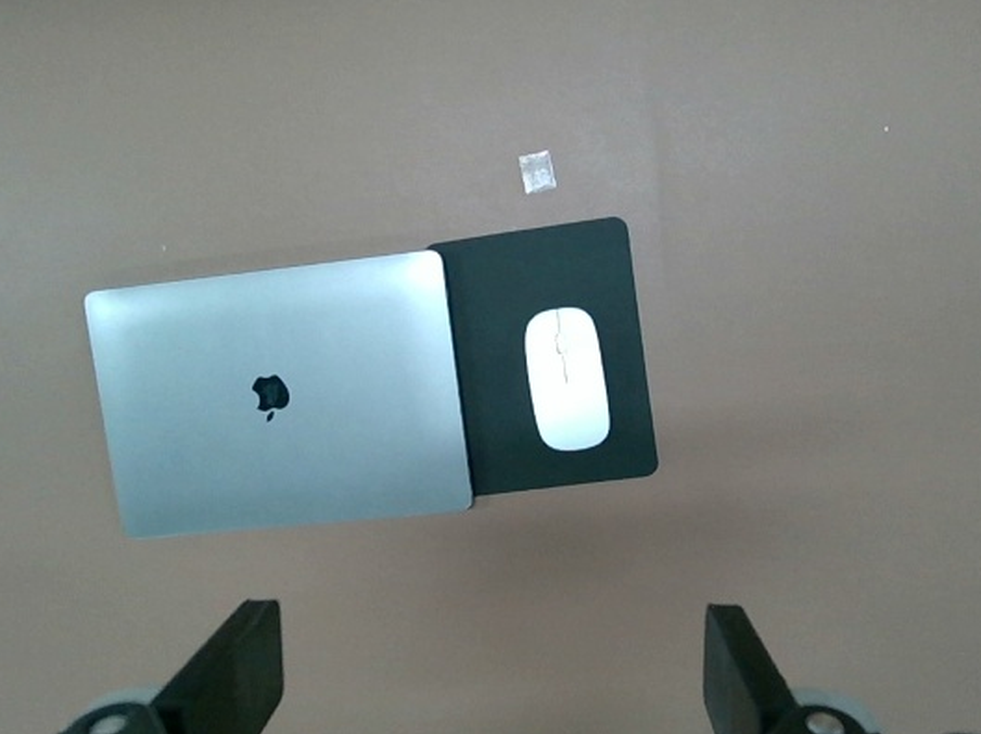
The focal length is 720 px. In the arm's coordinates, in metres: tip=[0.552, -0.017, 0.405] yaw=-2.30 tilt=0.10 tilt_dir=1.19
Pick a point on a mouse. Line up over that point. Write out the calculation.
Mouse: at (564, 364)
Going straight down, the gripper lands at: (574, 364)
Error right in the picture ≈ -0.008 m
Error up in the picture ≈ 0.000 m
Picture right, in the arm's axes = (cos(yaw), sin(yaw)) = (cos(-2.30), sin(-2.30)) = (-0.666, -0.746)
Picture up, in the arm's axes = (-sin(yaw), cos(yaw)) = (0.746, -0.666)
Move = error right · picture right + error up · picture up = -0.008 · (-0.666, -0.746) + 0.000 · (0.746, -0.666) = (0.005, 0.006) m
New position = tip + move = (0.552, -0.017) + (0.005, 0.006) = (0.557, -0.011) m
Length of the move = √(0.005² + 0.006²) = 0.008 m
Lined up before moving (within 0.02 m)? 0.008 < 0.02, so yes
